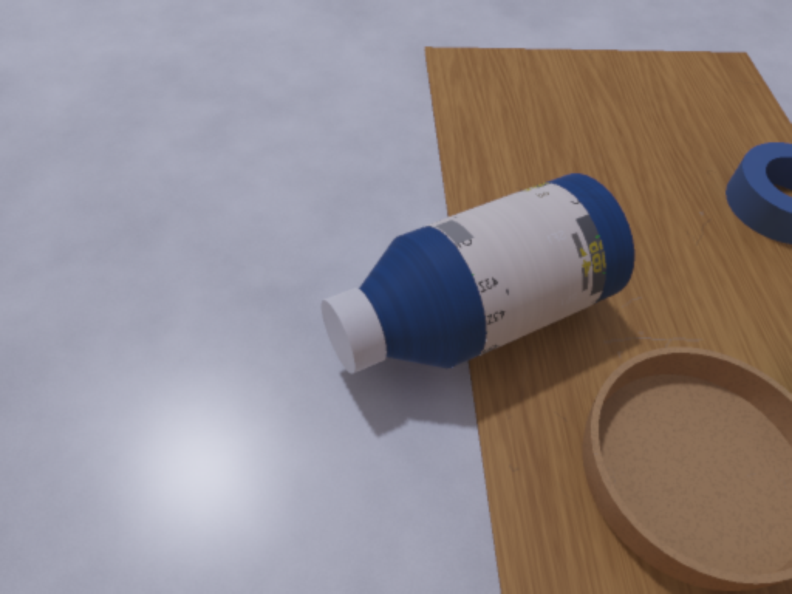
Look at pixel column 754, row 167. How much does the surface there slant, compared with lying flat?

0°

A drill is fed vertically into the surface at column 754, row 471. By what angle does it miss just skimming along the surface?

90°

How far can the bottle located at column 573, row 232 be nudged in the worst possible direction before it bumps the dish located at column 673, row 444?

0.027 m

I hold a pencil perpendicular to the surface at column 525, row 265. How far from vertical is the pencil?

34°

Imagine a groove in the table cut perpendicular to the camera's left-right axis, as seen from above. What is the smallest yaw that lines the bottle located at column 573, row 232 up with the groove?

58°

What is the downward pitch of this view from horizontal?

53°

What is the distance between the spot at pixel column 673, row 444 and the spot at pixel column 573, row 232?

0.092 m

